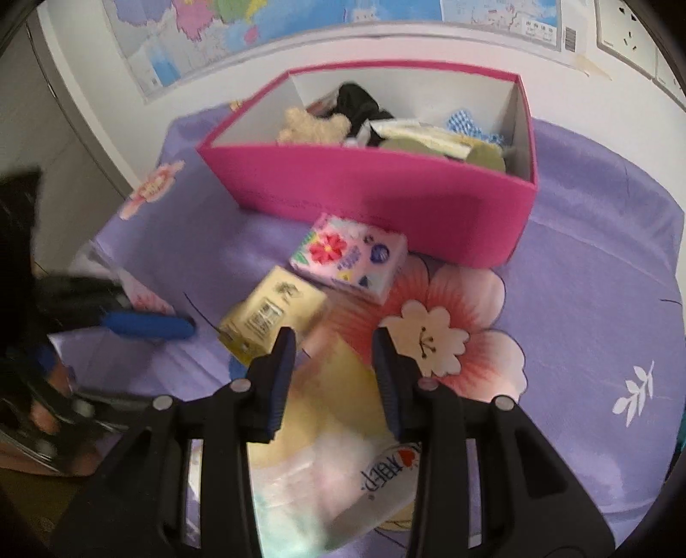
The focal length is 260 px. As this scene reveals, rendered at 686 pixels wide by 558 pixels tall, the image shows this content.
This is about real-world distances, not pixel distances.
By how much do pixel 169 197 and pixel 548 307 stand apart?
508 mm

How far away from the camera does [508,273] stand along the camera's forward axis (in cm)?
17.3

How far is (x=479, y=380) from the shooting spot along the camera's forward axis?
0.458 feet

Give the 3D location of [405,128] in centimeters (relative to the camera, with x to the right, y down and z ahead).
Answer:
(6.9, -13.3, 21.7)

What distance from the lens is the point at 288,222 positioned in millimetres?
257

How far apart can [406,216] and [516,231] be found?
74 millimetres

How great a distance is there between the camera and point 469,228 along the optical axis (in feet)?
0.483

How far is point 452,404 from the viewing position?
0.214 feet

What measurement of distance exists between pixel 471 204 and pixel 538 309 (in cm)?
10.3

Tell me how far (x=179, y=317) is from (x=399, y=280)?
0.153 metres

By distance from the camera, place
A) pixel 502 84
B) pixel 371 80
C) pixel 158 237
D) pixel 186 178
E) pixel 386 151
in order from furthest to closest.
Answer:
pixel 186 178, pixel 158 237, pixel 371 80, pixel 502 84, pixel 386 151

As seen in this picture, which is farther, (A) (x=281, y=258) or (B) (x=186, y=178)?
(B) (x=186, y=178)

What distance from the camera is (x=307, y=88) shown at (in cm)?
29.1

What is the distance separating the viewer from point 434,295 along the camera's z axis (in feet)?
0.596

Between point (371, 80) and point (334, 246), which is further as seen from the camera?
point (371, 80)

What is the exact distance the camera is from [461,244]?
16.4cm

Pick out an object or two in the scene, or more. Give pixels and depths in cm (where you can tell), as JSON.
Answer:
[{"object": "yellow pack", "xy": [269, 313], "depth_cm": 17.7}, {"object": "purple cloth", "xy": [600, 266]}, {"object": "big peach tissue pack", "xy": [343, 429]}, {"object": "flowered pack", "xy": [349, 258], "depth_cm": 18.5}]

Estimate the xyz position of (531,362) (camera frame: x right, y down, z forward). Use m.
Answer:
(0.136, 0.064, 0.134)
